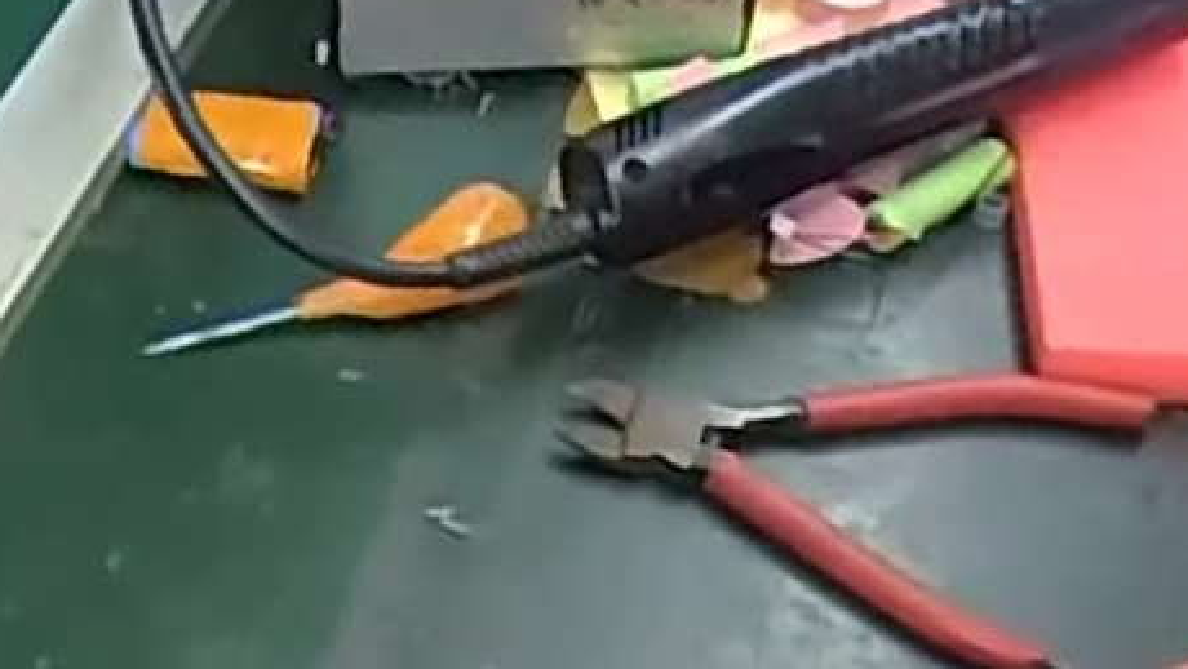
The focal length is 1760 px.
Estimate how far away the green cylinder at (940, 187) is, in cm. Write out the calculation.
Edge pixels: (868, 240), (1010, 146)
Physical size ≈ 4.9 cm
Size in pixels = √((1010 - 868)² + (240 - 146)²) = 170 px
Depth = focal length · physical size / size in pixels = 1760 · 4.9 / 170 = 50.7 cm
